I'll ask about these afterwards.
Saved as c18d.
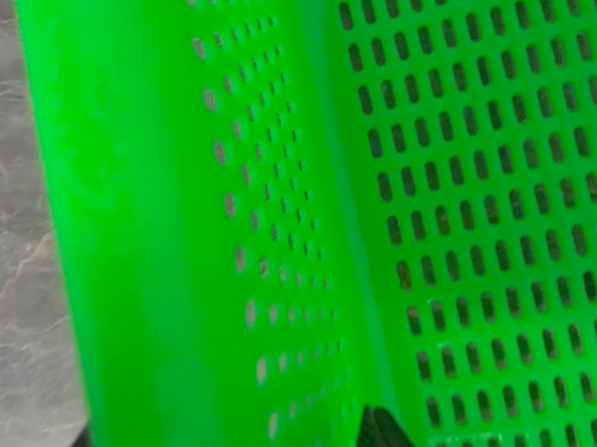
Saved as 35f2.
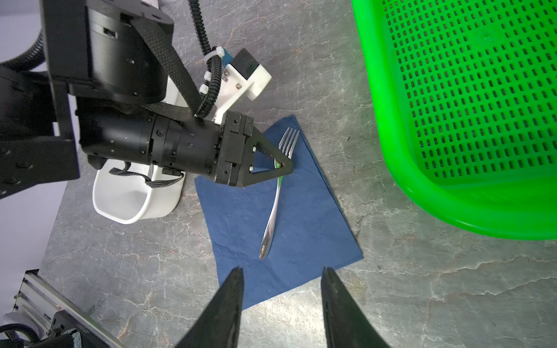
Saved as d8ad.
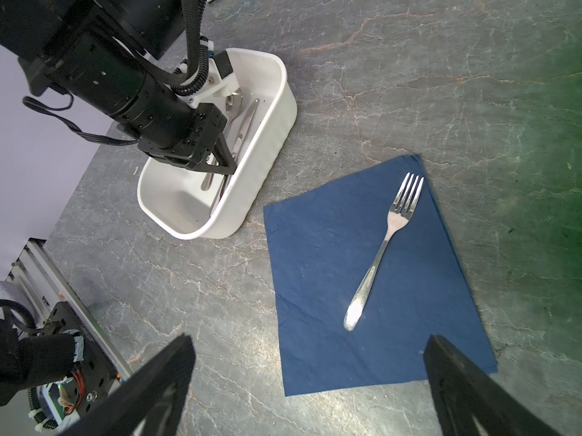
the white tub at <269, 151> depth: 31.9 cm
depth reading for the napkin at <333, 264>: 27.6 cm
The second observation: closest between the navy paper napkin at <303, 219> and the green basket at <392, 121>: the green basket
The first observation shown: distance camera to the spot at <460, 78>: 14.8 cm
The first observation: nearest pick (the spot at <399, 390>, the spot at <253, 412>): the spot at <253, 412>
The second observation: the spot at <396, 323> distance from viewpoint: 19.9 cm
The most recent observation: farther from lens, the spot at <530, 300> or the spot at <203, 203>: the spot at <203, 203>
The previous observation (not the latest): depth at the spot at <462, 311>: 18.2 cm
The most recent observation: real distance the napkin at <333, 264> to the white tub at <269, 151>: 15.7 cm
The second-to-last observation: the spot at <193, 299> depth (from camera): 29.8 cm
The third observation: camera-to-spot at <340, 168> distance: 30.3 cm
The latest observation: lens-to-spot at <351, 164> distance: 29.8 cm
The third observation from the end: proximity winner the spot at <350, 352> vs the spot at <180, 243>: the spot at <180, 243>
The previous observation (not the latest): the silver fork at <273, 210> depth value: 27.3 cm
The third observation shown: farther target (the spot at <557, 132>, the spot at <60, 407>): the spot at <60, 407>
